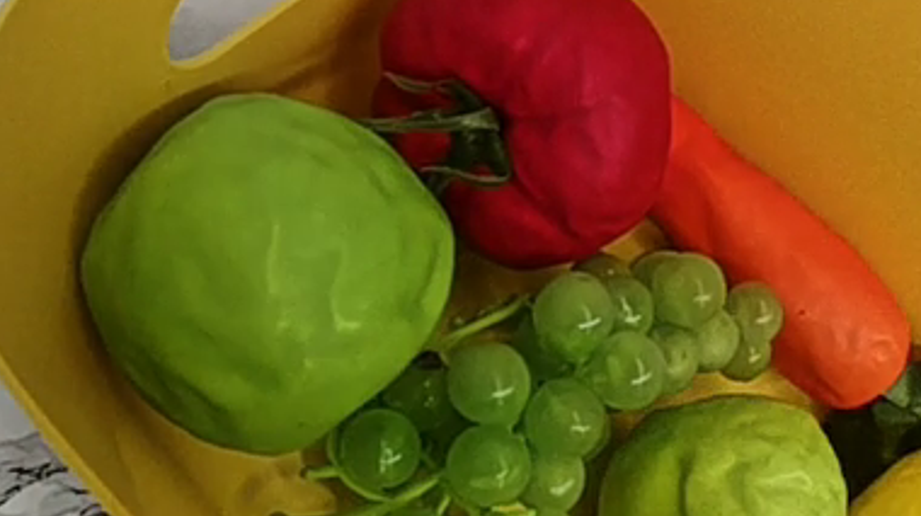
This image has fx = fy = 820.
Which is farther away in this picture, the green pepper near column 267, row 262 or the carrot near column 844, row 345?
The carrot sits farther back.
